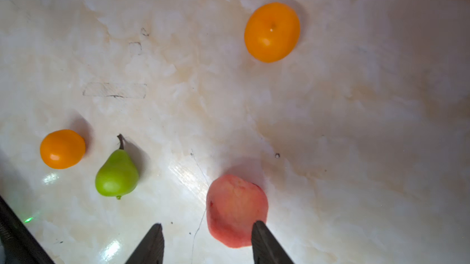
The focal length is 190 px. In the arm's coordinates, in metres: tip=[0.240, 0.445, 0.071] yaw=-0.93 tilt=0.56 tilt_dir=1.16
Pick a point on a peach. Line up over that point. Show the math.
Peach: pixel (233, 206)
Where the gripper would land: (215, 214)
Gap right in the image: about 0.011 m
Gap up in the image: about 0.005 m
Image right, in the arm's axes = (cos(yaw), sin(yaw)) = (cos(-0.93), sin(-0.93)) = (0.598, -0.802)
Image up, in the arm's axes = (-sin(yaw), cos(yaw)) = (0.802, 0.598)
Move = gap right * image right + gap up * image up = 0.011 * (0.598, -0.802) + 0.005 * (0.802, 0.598) = (0.011, -0.006) m
Target = tip + move = (0.240, 0.445) + (0.011, -0.006) = (0.251, 0.439) m
Length of the move = sqrt(0.011^2 + (-0.006)^2) = 0.013 m
Lined up already (within 0.02 m)? 0.013 < 0.02, so yes
